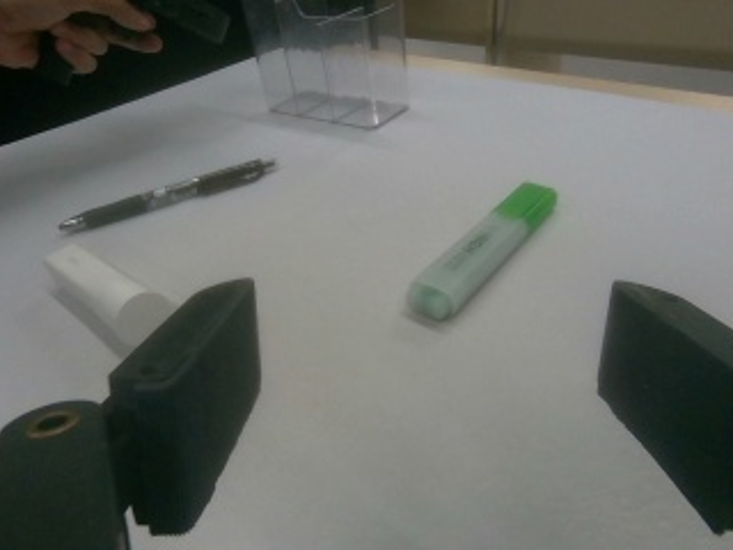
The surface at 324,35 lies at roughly 39 centimeters from the camera.
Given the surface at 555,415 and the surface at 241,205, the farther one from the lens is the surface at 241,205.
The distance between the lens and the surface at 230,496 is 17 centimeters.
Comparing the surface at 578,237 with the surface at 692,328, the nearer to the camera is the surface at 692,328.
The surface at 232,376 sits 8 centimeters from the camera.
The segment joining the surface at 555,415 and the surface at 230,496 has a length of 12 centimeters.
